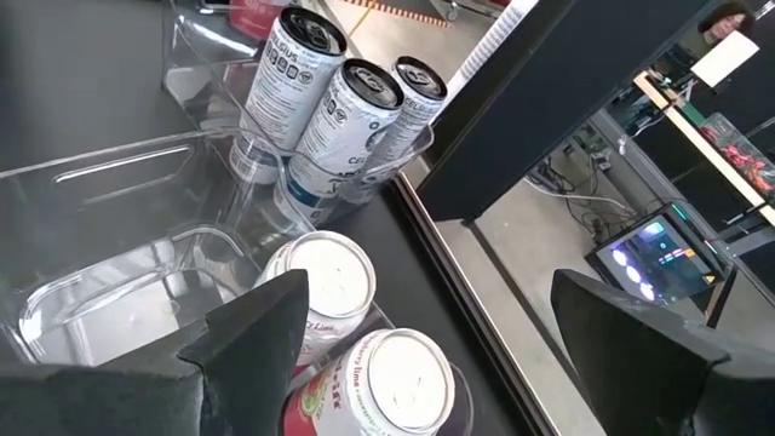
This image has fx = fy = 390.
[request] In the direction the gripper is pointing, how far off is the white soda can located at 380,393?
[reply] 5.8 cm ahead.
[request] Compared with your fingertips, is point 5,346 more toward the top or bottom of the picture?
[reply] Point 5,346 is closer to the bottom edge than the fingertips.
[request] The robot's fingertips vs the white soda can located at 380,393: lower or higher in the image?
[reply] In the image, the robot's fingertips appear higher than the white soda can located at 380,393.
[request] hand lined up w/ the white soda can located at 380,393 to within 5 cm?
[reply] no
